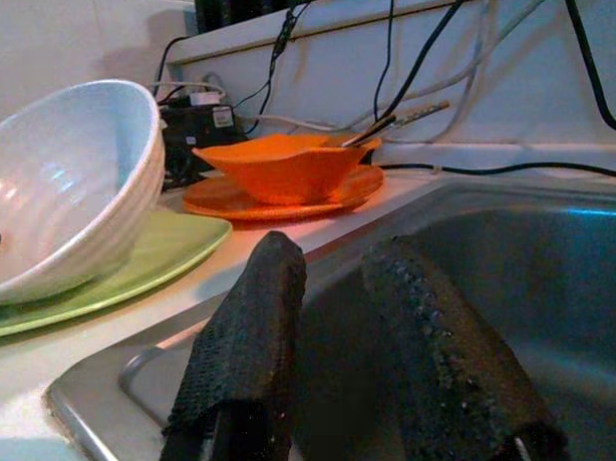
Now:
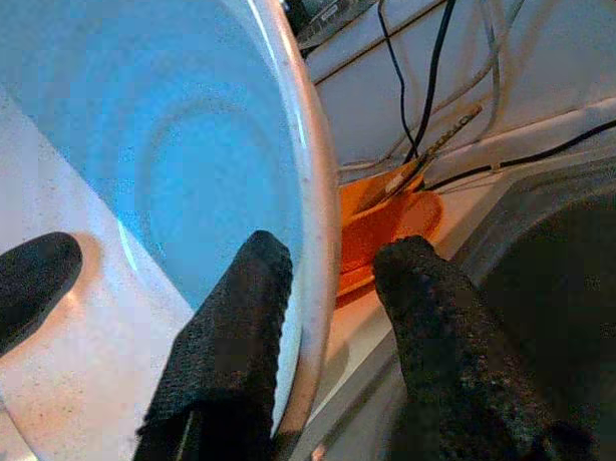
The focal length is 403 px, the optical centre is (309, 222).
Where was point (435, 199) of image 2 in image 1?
[379, 174]
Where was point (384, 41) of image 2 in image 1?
[387, 19]
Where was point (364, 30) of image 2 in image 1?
[373, 0]
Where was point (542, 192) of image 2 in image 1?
[469, 195]
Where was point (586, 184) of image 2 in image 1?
[505, 199]
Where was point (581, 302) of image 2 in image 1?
[467, 290]
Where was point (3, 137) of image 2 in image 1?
out of view
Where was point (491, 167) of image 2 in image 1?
[433, 167]
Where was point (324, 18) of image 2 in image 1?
out of view
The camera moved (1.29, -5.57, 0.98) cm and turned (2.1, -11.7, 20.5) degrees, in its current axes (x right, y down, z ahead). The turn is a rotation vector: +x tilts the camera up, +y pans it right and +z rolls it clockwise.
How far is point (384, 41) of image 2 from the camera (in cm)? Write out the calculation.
In image 1: (387, 19)
Lens distortion: small
Corrected for the turn = (387, 19) rotated by (-2.1, 11.7, -20.5) degrees = (395, -1)
Parallax in y = -1 - 41 = -42 px
Pixels from centre = -1 - 222 = -223 px
Depth = (focal length * move down - pixels from centre * move ahead) / parallax = (403 * (-5.57) - (-223) * 0.98) / (-42) = (-2244.71 - (-218.54)) / (-42) = -2026.17 / (-42) = 48.2 cm
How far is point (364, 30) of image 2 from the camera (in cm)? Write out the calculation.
In image 1: (373, 0)
Lens distortion: small
Corrected for the turn = (373, 0) rotated by (-2.1, 11.7, -20.5) degrees = (375, -11)
Parallax in y = -11 - 30 = -41 px
Pixels from centre = -11 - 222 = -233 px
Depth = (focal length * move down - pixels from centre * move ahead) / parallax = (403 * (-5.57) - (-233) * 0.98) / (-41) = (-2244.71 - (-228.34)) / (-41) = -2016.37 / (-41) = 49.2 cm
